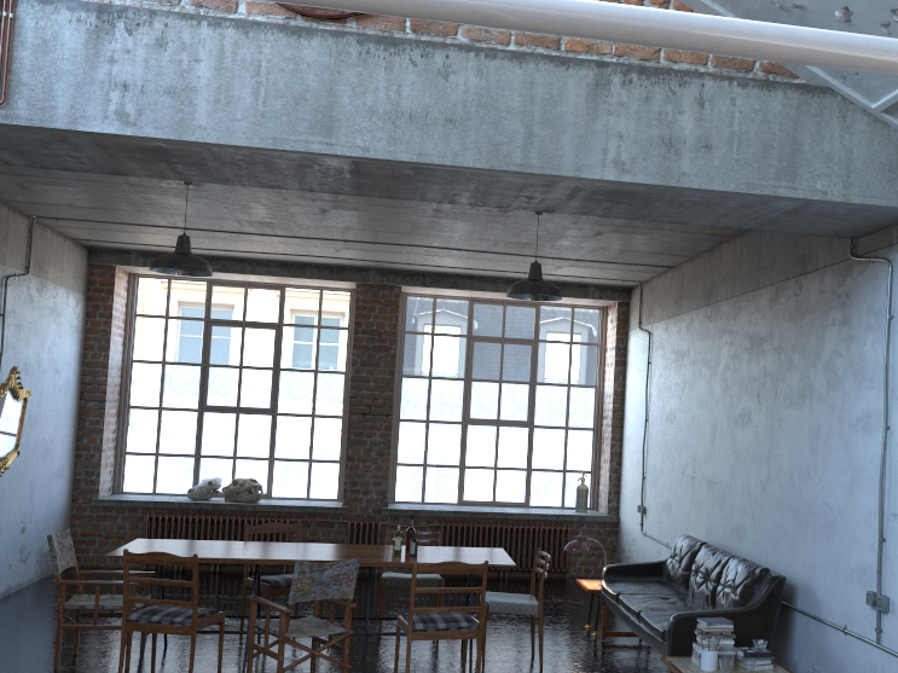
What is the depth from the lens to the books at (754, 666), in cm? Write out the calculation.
Edge pixels: (735, 665), (774, 666)
Real size across the view ≈ 26.7 cm
Apparent size = √((774 - 735)² + (666 - 665)²) = 39 px
Focal length ≈ 1070 px
Distance from the camera = focal length · real size / apparent size = 1070 · 26.7 / 39 = 732.5 cm
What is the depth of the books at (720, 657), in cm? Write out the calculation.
Edge pixels: (690, 657), (735, 659)
Real size across the view ≈ 30.8 cm
Apparent size = √((735 - 690)² + (659 - 657)²) = 45 px
Distance from the camera = focal length · real size / apparent size = 1070 · 30.8 / 45 = 732.4 cm
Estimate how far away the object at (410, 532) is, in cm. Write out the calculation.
Edge pixels: (410, 514), (412, 556)
Real size across the view ≈ 35.6 cm
Apparent size = √((412 - 410)² + (556 - 514)²) = 42 px
Distance from the camera = focal length · real size / apparent size = 1070 · 35.6 / 42 = 907.0 cm
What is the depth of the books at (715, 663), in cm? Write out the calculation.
Edge pixels: (690, 659), (735, 659)
Real size across the view ≈ 31.0 cm
Apparent size = 735 - 690 = 45 px
Distance from the camera = focal length · real size / apparent size = 1070 · 31.0 / 45 = 737.1 cm
